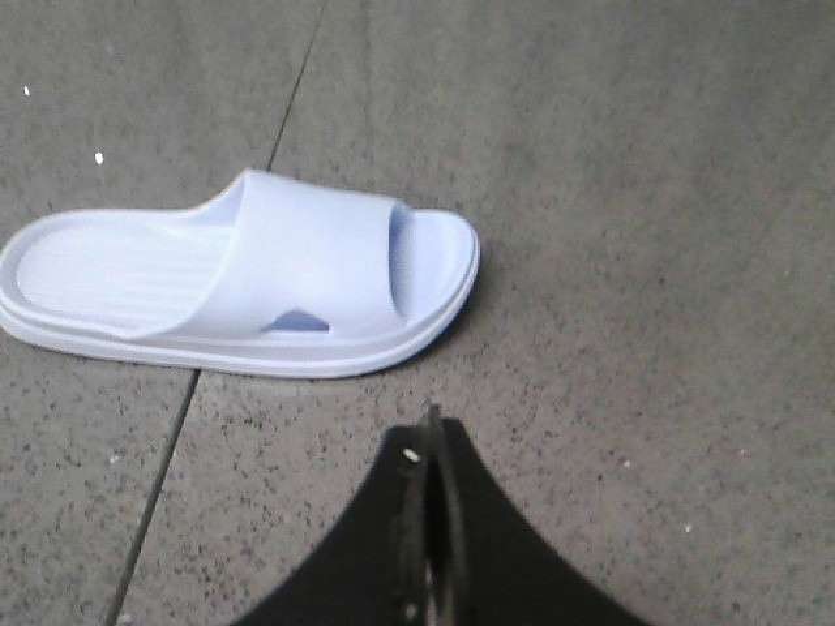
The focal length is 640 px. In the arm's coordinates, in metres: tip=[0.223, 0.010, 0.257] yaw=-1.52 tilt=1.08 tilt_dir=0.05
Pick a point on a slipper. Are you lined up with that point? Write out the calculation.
Slipper: at (288, 277)
Going straight down, the gripper lands: below the image
Offset right in the image ≈ -0.061 m
Offset up in the image ≈ 0.143 m
Image right, in the arm's axes = (cos(yaw), sin(yaw)) = (cos(-1.52), sin(-1.52)) = (0.051, -0.999)
Image up, in the arm's axes = (-sin(yaw), cos(yaw)) = (0.999, 0.051)
Move = offset right · image right + offset up · image up = -0.061 · (0.051, -0.999) + 0.143 · (0.999, 0.051) = (0.140, 0.068) m
Target = tip + move = (0.223, 0.010) + (0.140, 0.068) = (0.363, 0.078) m
Distance to move = √(0.140² + 0.068²) = 0.156 m
Lined up (within 0.02 m)? 0.156 ≥ 0.02, so no
